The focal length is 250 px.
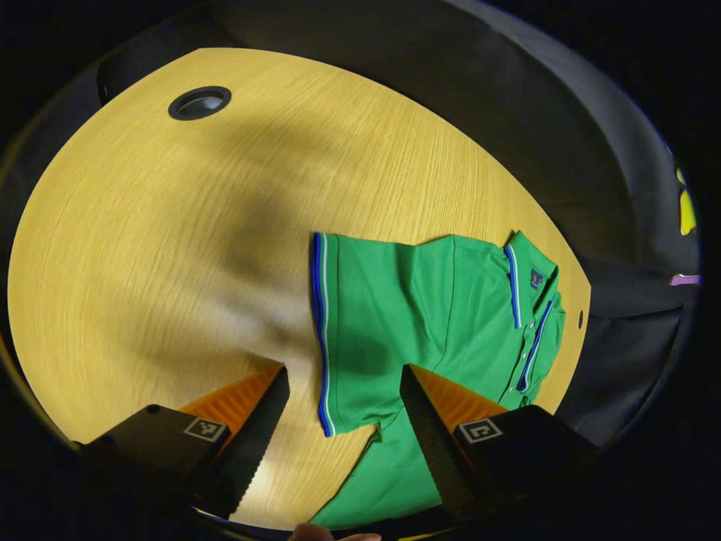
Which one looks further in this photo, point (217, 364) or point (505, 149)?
point (505, 149)

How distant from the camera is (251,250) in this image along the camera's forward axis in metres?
0.134

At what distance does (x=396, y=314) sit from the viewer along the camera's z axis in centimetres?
16.9

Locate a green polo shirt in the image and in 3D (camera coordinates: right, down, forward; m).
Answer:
[429,323], at (0.053, 0.046, 0.176)

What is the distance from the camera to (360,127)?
0.176 m

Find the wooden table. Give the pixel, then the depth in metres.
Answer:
[173, 248], 0.112 metres

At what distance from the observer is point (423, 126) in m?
0.211

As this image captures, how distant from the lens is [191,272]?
0.382ft

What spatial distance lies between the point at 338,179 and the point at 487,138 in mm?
227

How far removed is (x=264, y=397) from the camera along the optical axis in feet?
0.320

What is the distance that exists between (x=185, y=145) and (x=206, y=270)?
10.7cm

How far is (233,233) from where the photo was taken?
130mm

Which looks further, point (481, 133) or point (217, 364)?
point (481, 133)

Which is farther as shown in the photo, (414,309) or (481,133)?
(481,133)

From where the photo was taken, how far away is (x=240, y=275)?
130 mm

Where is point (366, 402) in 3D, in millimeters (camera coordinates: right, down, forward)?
(5, 108, 150)

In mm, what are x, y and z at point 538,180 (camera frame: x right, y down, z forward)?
(270, -154, 264)

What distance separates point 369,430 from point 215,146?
0.885 feet

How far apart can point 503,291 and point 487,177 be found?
0.157 metres
